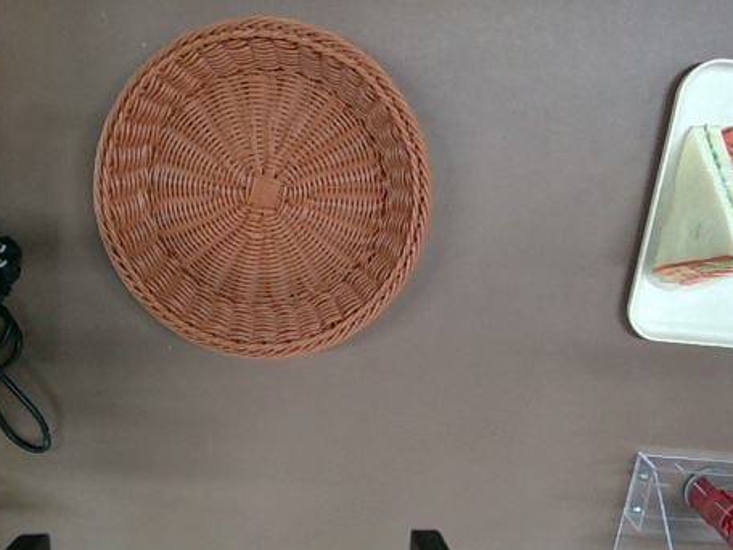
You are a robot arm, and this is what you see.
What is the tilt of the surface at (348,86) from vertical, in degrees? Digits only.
31
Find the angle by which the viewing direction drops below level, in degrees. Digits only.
76
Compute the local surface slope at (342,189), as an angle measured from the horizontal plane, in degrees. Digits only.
1
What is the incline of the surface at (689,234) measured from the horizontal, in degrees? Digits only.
86
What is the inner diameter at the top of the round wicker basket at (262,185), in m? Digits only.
0.276
